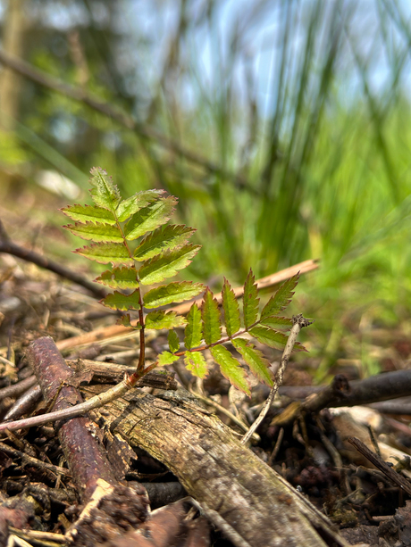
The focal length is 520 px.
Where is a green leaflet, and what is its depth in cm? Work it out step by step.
Location: (166, 264)
Opposite edges: (139, 278), (199, 246)
Apparent size = √((199 − 139)² + (278 − 246)²) = 68 px
Actual size ≈ 2.5 cm
Distance from the camera = focal length × actual size ÷ apparent size = 520 × 2.5 ÷ 68 = 19.1 cm
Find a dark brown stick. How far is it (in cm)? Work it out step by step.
Location: (75, 427)
Opposite edges: (39, 338), (95, 488)
Apparent size = √((95 − 39)² + (488 − 338)²) = 160 px
Actual size ≈ 5.7 cm
Distance from the camera = focal length × actual size ÷ apparent size = 520 × 5.7 ÷ 160 = 18.5 cm
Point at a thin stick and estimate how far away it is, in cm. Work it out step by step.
Location: (280, 373)
Opposite edges: (245, 443), (303, 317)
Apparent size = √((303 − 245)² + (443 − 317)²) = 139 px
Actual size ≈ 5.1 cm
Distance from the camera = focal length × actual size ÷ apparent size = 520 × 5.1 ÷ 139 = 19.1 cm
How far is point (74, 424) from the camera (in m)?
0.185
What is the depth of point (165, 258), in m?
0.191
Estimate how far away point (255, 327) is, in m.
0.194
